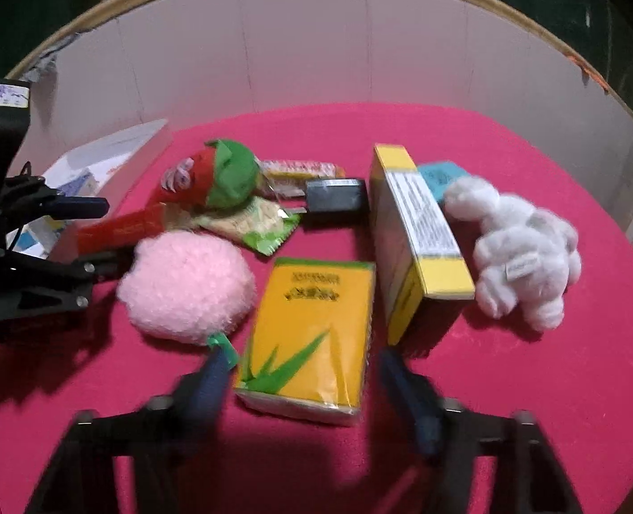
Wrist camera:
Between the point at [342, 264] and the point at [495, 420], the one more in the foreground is the point at [495, 420].
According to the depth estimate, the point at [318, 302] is 4.6 inches from the camera.
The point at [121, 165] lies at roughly 8.9 inches from the camera.
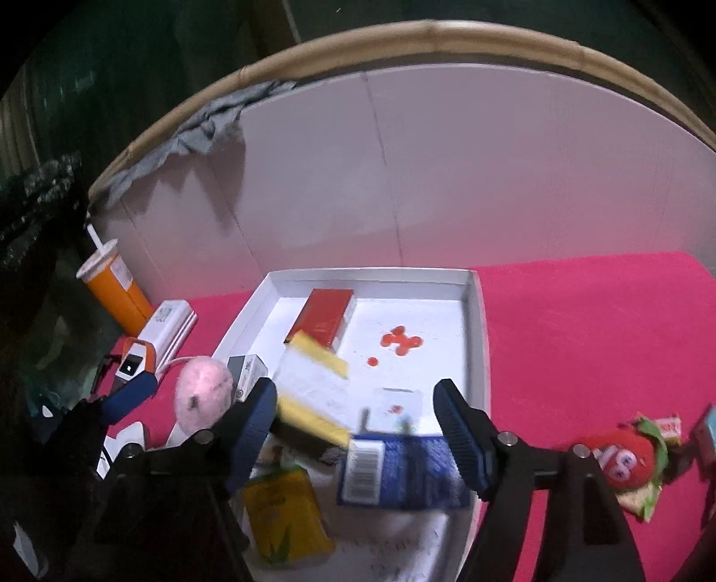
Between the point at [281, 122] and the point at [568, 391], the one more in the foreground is the point at [568, 391].
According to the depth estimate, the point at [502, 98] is 7.4 inches from the camera.
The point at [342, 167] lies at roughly 10.5 inches from the camera.
